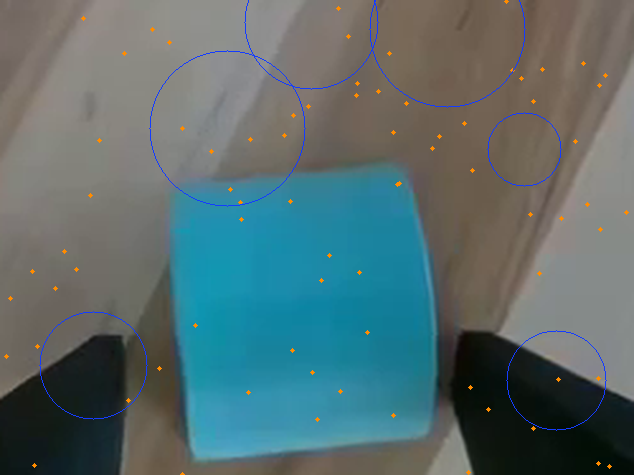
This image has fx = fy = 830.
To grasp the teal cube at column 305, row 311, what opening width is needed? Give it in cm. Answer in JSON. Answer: {"result_cm": 3.0}
